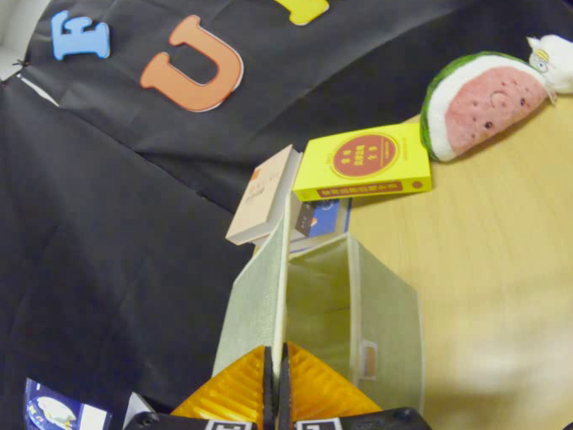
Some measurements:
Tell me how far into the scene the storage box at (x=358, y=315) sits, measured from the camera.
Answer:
8.2 inches
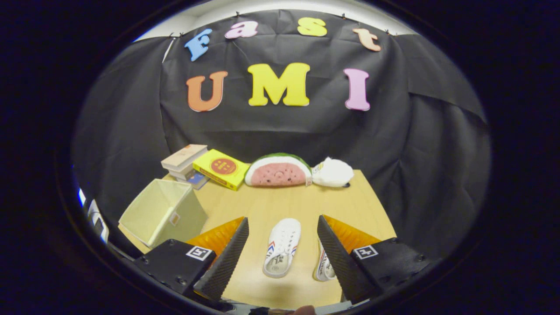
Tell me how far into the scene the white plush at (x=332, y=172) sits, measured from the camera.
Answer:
22.8 inches
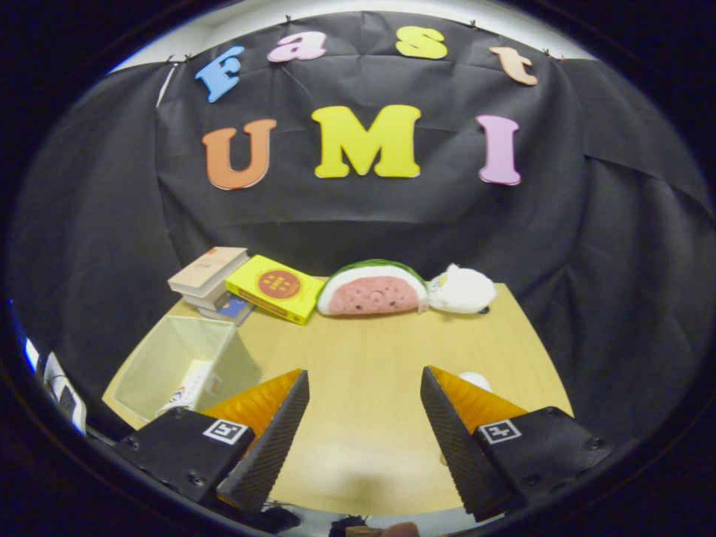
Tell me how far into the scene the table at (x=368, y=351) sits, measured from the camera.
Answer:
20.3 inches
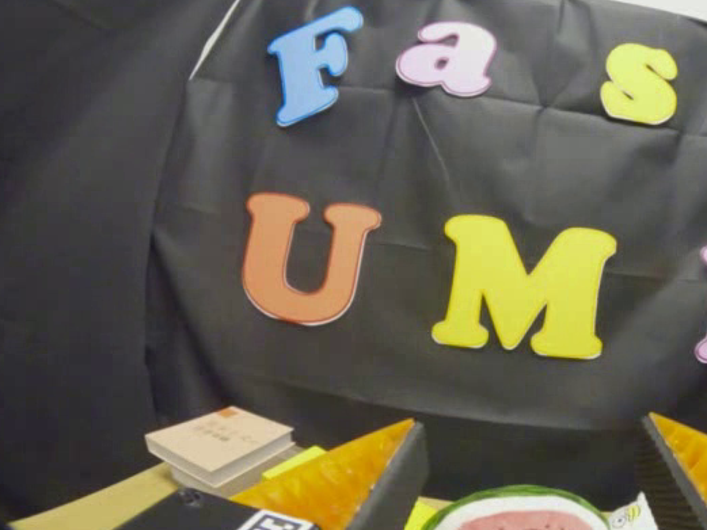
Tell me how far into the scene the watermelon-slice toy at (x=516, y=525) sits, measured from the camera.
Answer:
20.3 inches
